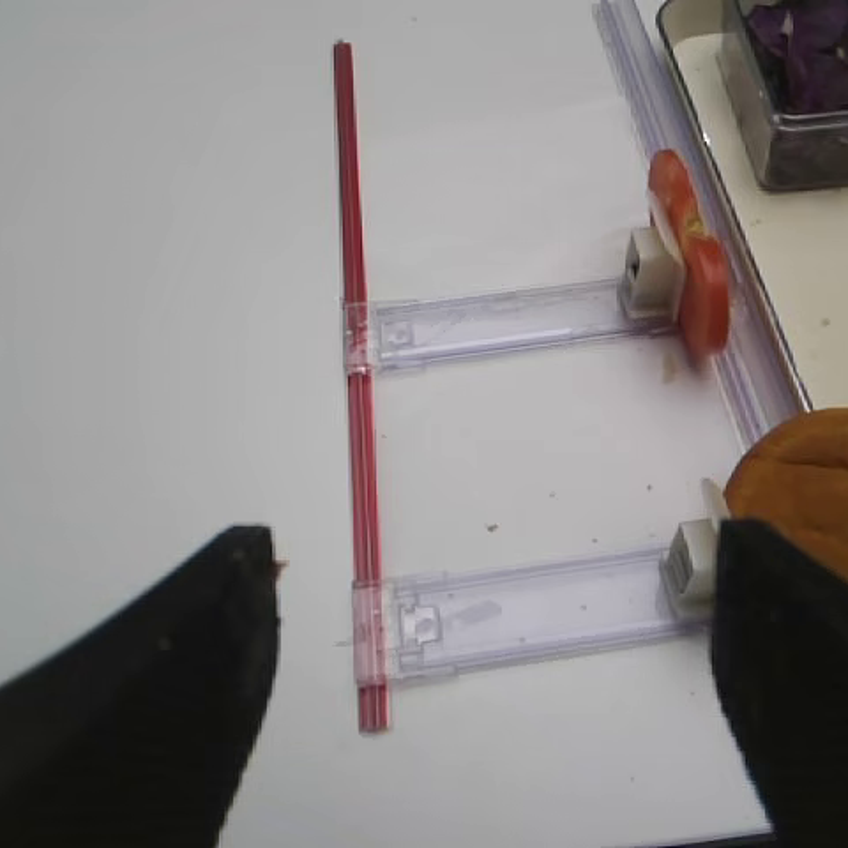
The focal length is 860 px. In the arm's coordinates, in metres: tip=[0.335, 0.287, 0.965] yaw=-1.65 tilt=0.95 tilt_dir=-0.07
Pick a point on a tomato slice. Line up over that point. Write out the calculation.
Tomato slice: pixel (705, 304)
Where the gripper would land: (497, 802)
Offset right in the picture ≈ 0.087 m
Offset up in the picture ≈ 0.173 m
Picture right, in the arm's axes = (cos(yaw), sin(yaw)) = (cos(-1.65), sin(-1.65)) = (-0.079, -0.997)
Picture up, in the arm's axes = (-sin(yaw), cos(yaw)) = (0.997, -0.079)
Move = offset right × picture right + offset up × picture up = 0.087 × (-0.079, -0.997) + 0.173 × (0.997, -0.079) = (0.166, -0.100) m
Target = tip + move = (0.335, 0.287) + (0.166, -0.100) = (0.501, 0.187) m
Length of the move = √(0.166² + (-0.100)²) = 0.194 m
Lined up before the move (within 0.02 m)? 0.194 ≥ 0.02, so no
